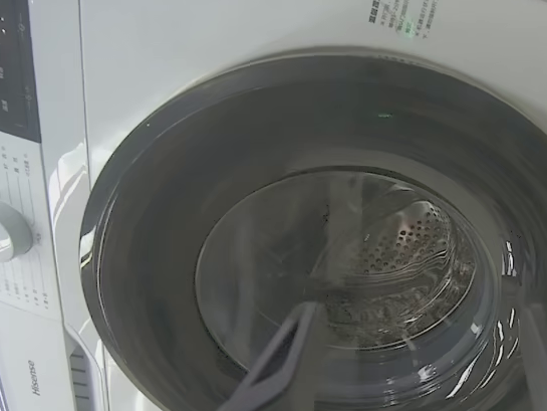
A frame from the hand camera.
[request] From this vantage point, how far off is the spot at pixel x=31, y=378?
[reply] Approximately 60.4cm.
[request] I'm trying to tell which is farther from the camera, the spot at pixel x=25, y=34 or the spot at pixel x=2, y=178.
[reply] The spot at pixel x=2, y=178.
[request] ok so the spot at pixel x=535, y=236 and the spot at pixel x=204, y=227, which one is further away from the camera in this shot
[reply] The spot at pixel x=204, y=227.
